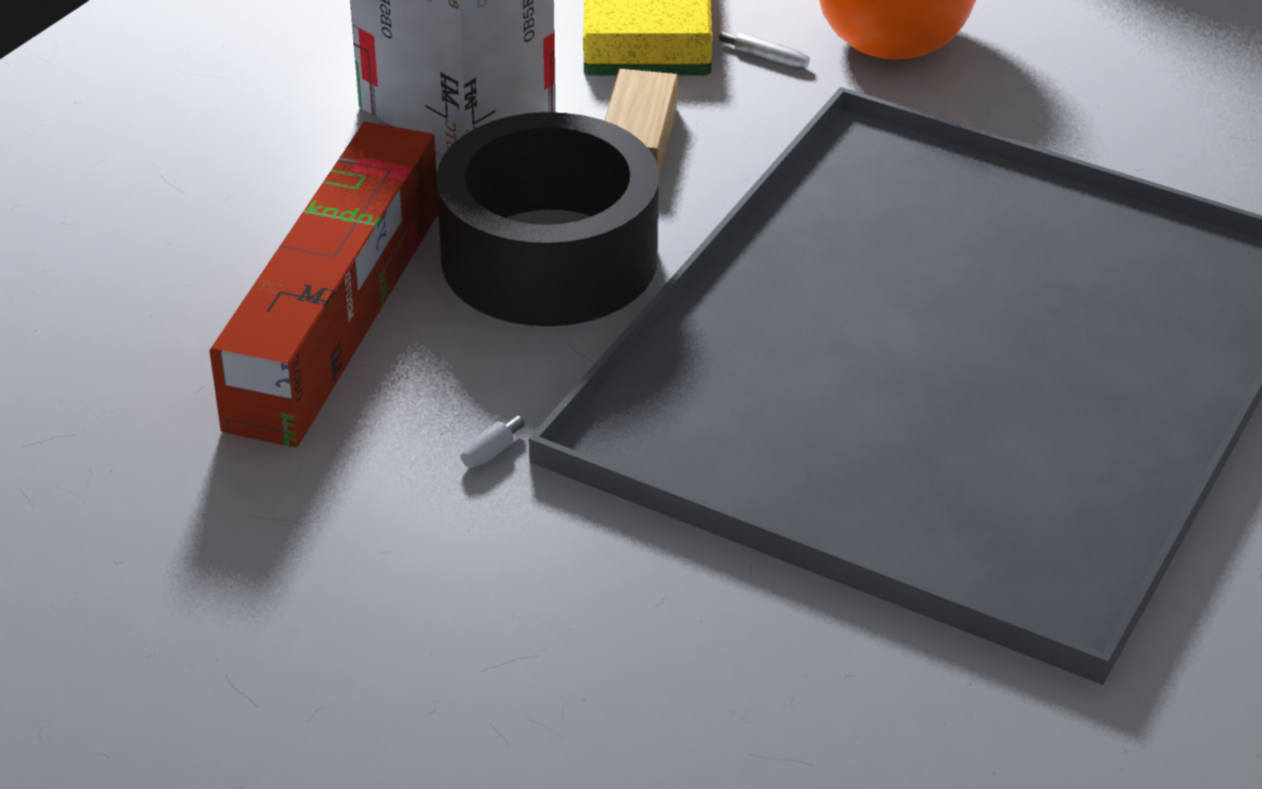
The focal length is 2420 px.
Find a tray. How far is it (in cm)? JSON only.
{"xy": [941, 378], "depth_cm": 107.1}
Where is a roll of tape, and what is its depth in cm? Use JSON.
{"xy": [555, 255], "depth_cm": 107.5}
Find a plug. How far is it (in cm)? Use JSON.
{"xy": [766, 49], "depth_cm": 126.2}
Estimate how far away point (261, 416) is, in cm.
103.1
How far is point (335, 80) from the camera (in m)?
1.25
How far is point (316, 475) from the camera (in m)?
1.02
